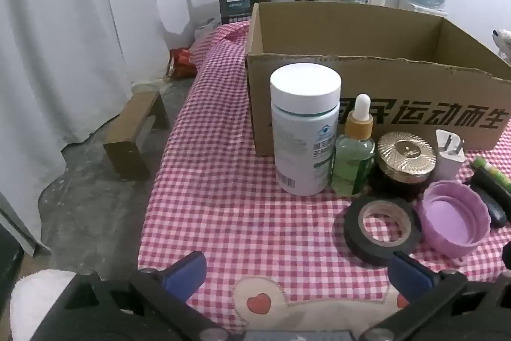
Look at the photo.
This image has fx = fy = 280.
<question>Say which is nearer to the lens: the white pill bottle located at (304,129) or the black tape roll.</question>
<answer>the white pill bottle</answer>
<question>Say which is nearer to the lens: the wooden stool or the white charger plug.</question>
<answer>the white charger plug</answer>
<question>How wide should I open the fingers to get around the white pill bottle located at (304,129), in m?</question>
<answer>approximately 0.049 m</answer>
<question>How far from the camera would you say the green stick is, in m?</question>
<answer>approximately 0.263 m</answer>
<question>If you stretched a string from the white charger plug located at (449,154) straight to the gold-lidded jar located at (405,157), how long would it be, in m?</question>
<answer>approximately 0.046 m</answer>
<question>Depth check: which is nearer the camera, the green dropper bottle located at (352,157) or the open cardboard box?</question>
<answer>the green dropper bottle</answer>
